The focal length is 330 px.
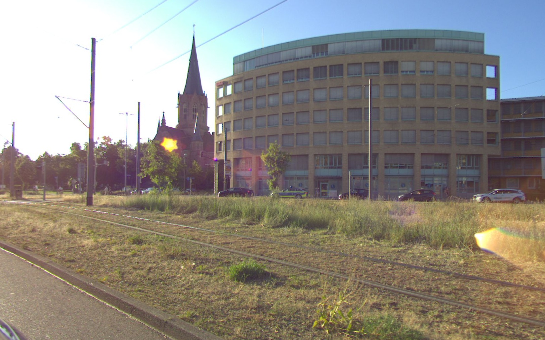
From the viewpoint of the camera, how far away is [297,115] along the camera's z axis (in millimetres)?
55523

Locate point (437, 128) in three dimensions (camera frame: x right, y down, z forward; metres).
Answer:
(25.33, -6.22, 50.49)

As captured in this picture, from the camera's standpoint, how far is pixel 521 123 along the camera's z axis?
54.9 meters

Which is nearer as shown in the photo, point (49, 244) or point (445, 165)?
point (49, 244)

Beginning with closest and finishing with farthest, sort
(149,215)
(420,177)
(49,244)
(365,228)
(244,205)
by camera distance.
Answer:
1. (49,244)
2. (365,228)
3. (244,205)
4. (149,215)
5. (420,177)

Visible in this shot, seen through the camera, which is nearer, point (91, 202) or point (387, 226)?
point (387, 226)

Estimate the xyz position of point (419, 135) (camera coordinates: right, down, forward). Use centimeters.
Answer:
(2266, -508, 5058)

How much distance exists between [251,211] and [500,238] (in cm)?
828

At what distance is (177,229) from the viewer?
11.0m

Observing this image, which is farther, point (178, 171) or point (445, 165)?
point (445, 165)

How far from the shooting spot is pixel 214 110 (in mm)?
67660

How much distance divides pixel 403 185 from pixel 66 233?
49.0 meters

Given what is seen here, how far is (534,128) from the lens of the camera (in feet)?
178

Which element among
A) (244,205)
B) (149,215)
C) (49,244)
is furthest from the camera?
(149,215)

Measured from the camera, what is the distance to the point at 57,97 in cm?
2252

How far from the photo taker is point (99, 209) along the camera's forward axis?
20.0 meters

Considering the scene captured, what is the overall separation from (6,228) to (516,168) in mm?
66179

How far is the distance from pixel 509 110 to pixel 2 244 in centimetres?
6769

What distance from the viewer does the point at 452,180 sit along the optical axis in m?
50.2

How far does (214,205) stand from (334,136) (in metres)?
40.4

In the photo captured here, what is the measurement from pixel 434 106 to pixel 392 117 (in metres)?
6.57

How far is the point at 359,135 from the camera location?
5203 cm

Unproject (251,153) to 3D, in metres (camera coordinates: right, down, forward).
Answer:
(-3.75, -2.90, 59.83)
